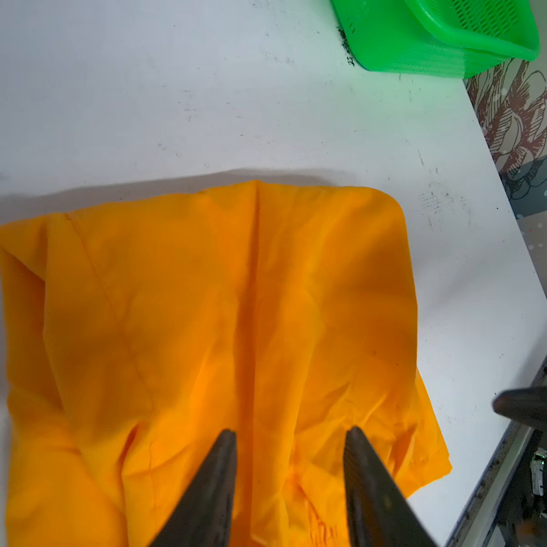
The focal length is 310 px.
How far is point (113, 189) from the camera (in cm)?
19.6
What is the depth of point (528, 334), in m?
0.469
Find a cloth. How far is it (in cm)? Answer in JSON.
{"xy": [209, 307], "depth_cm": 16.7}
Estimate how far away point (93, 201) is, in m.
0.189
